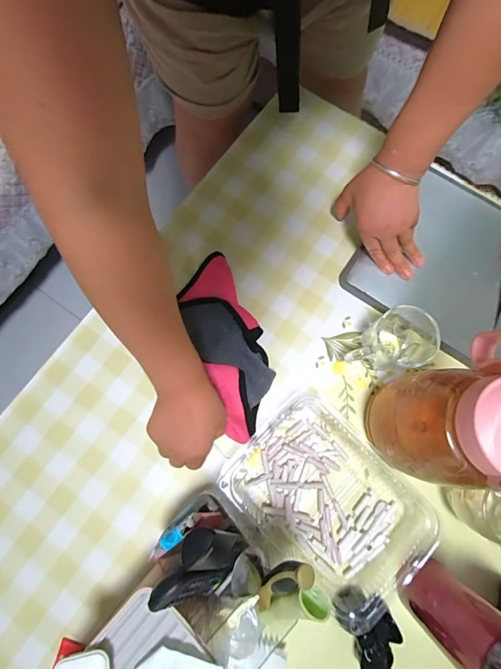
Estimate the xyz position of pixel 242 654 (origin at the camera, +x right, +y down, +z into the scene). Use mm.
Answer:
(-8, 325, 360)

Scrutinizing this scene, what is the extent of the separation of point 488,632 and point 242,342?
401mm

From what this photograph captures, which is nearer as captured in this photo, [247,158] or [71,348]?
[71,348]

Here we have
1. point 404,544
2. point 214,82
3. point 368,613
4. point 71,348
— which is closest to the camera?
point 368,613

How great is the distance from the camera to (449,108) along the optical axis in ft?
1.194

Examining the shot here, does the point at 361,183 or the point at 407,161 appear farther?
the point at 361,183

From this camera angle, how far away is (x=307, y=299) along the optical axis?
516 mm

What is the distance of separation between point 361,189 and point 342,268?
113 mm

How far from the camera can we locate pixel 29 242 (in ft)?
2.790

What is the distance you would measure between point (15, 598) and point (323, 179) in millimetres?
700

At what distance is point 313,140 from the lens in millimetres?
572

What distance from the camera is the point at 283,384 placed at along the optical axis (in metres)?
0.488

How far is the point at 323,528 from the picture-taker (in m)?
0.442

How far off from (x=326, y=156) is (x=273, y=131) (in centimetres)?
10.0

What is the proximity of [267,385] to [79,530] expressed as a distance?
0.297m

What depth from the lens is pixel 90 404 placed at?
479mm

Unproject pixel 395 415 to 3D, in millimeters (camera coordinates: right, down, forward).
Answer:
(181, 101, 442)

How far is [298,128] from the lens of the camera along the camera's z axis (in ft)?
1.905

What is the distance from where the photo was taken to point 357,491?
0.460 metres

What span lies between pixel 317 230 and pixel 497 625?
19.90 inches

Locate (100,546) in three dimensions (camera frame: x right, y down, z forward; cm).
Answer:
(-18.7, 26.3, 44.1)

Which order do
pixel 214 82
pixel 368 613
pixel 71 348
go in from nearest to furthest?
pixel 368 613, pixel 71 348, pixel 214 82
